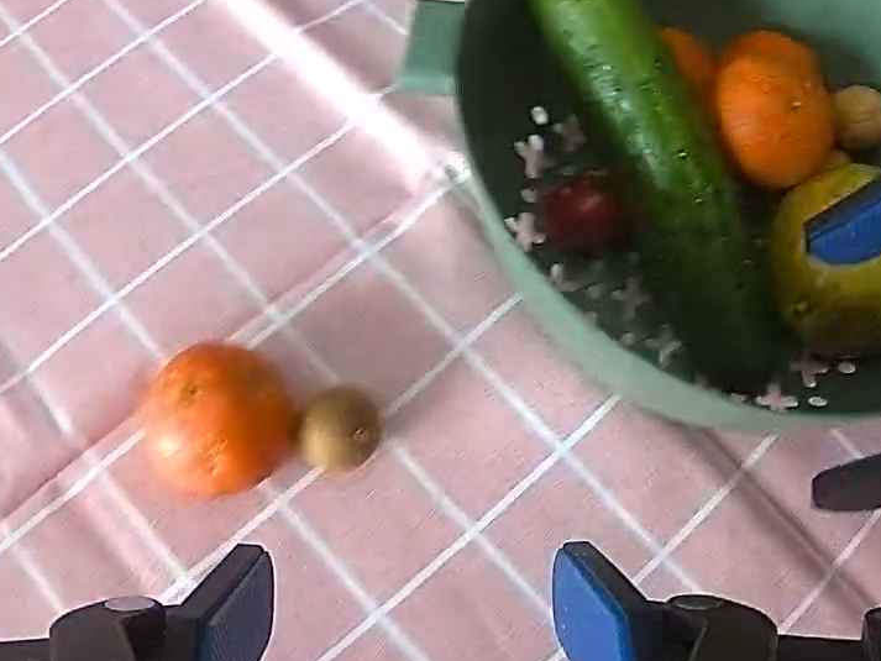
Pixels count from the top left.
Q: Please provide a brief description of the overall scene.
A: A pink cloth with a grid of pale lines covers the surface, and an orange citrus fruit rests on it beside a small brown round item. At the upper right, a green container with a perforated pattern holds a long green vegetable and several round items. Dark gripper parts with blue pads are visible along the edges.
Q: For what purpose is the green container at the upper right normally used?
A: Draining or holding food
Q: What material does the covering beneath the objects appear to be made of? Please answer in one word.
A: Fabric
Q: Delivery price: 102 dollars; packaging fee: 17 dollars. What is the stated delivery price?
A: The stated delivery price is 102 dollars.
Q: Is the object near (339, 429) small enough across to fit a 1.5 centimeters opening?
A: no
